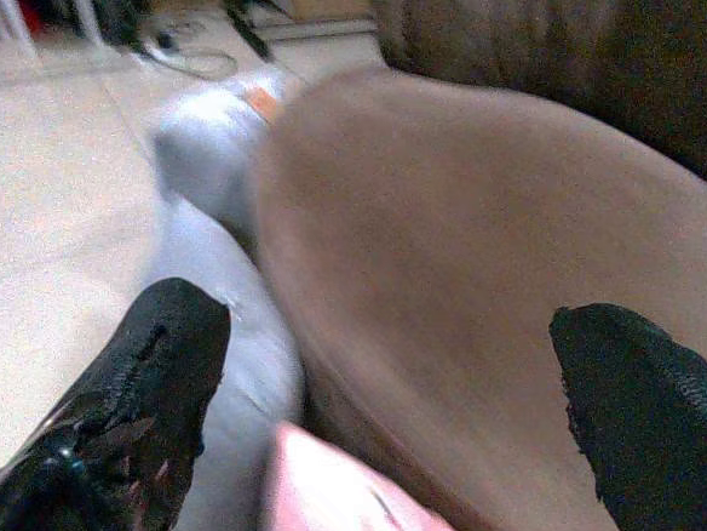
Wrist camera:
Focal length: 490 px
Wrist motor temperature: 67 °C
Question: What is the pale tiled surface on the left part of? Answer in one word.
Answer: Floor

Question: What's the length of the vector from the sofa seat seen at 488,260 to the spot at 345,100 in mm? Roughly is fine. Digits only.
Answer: 301

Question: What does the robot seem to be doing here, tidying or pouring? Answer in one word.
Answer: Tidying

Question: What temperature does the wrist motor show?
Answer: 67 °C

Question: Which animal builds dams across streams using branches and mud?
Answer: Beavers build dams out of branches and mud.

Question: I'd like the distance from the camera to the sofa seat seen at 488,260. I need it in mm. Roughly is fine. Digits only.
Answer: 394

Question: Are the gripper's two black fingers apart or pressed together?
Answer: The two black fingers are apart.

